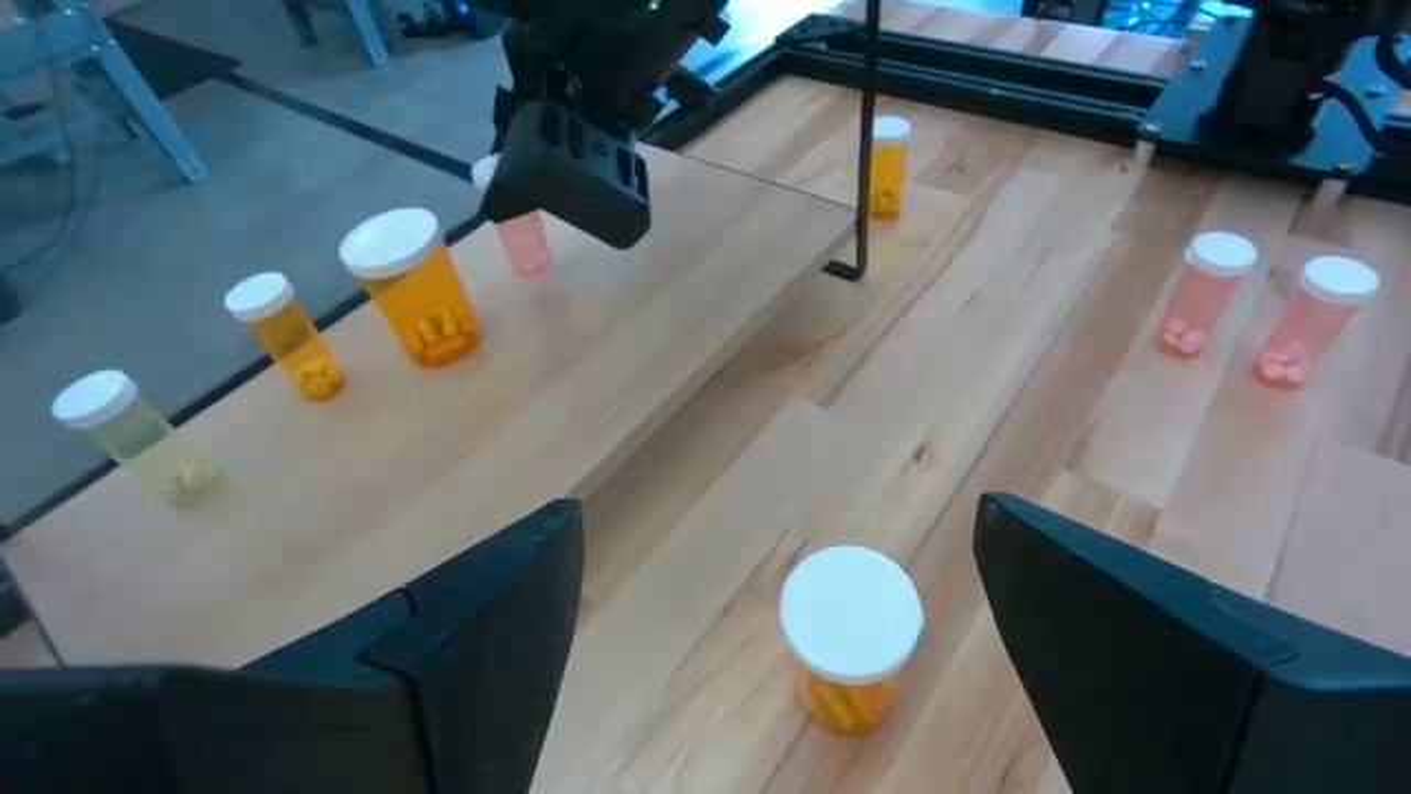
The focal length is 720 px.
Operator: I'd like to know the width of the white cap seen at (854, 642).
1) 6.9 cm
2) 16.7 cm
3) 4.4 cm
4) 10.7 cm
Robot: 3
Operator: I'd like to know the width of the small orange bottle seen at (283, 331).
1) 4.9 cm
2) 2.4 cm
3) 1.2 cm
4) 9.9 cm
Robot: 2
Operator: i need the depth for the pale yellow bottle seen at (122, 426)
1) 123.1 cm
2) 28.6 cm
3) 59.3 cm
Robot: 2
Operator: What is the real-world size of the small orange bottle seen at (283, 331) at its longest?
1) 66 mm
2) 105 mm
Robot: 1
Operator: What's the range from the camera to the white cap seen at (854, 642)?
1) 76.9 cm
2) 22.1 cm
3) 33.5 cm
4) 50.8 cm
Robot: 2
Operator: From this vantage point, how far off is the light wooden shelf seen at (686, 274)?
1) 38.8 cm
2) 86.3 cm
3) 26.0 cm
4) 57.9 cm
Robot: 1
